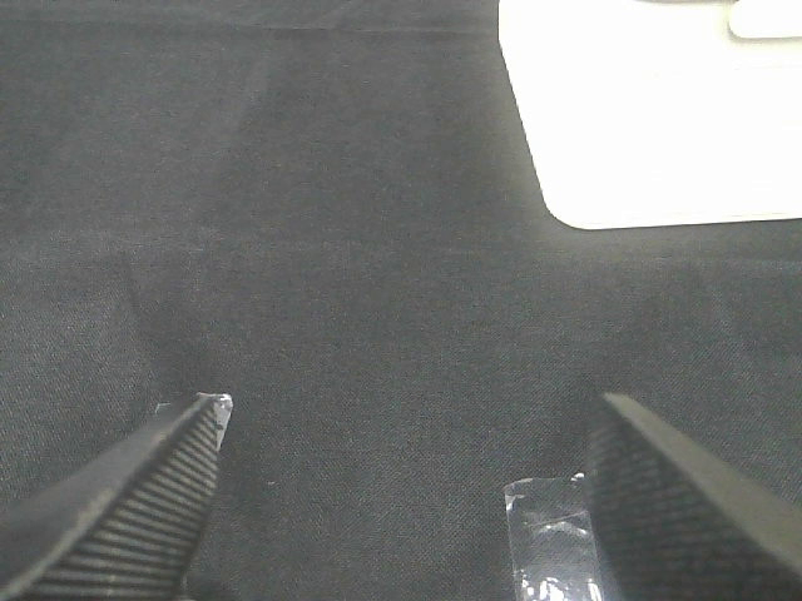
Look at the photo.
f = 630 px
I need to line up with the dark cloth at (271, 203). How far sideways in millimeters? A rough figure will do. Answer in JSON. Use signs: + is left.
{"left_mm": 96}

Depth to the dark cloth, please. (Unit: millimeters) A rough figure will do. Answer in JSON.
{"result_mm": 503}

